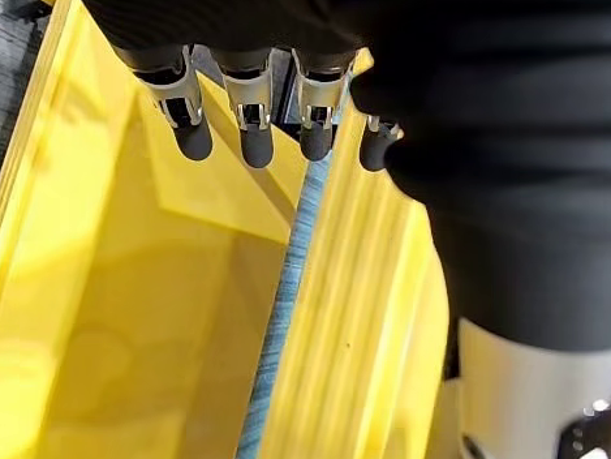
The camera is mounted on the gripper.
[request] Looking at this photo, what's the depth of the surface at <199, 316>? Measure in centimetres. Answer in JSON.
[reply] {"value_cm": 53.6}
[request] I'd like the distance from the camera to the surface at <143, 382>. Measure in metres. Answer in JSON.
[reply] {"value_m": 0.467}
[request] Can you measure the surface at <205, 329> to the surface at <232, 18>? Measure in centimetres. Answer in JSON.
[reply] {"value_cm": 51.3}
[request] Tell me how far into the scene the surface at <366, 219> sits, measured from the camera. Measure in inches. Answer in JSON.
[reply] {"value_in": 5.9}
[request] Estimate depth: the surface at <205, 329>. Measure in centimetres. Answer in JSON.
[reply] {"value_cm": 54.6}
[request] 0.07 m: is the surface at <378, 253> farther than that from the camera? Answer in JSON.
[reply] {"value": true}
